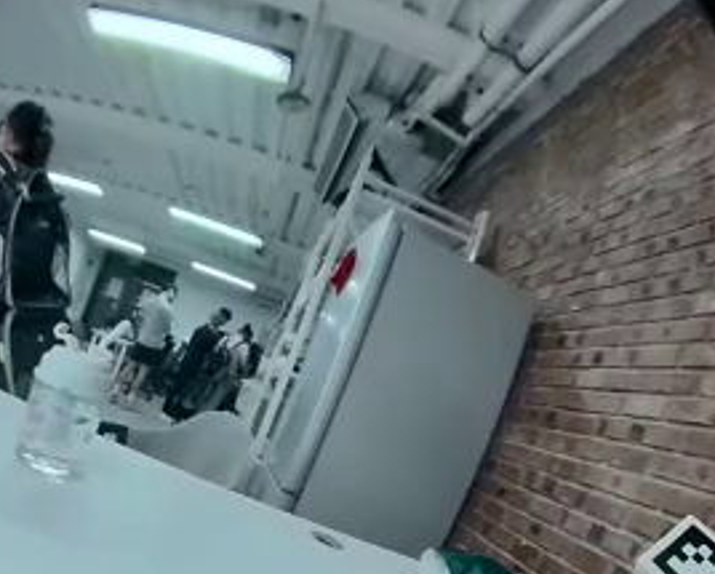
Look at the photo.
Input: distance camera the spot at pixel [529, 431]
(Unit: mm) Roughly is fine. Digits only.
Output: 1169
Input: Seen from the camera, which is farther off, the spot at pixel [324, 281] or the spot at pixel [516, 444]?
Output: spot at pixel [324, 281]
Input: Is the spot at pixel [468, 508] nearer than 770 millimeters to the camera or not?
Output: no
Input: I'm trying to figure out if the spot at pixel [422, 479] or the spot at pixel [588, 233] is closer to the camera. Which?
Output: spot at pixel [422, 479]
Input: Is the spot at pixel [129, 460] less than 800 millimeters from the camera?
Output: yes
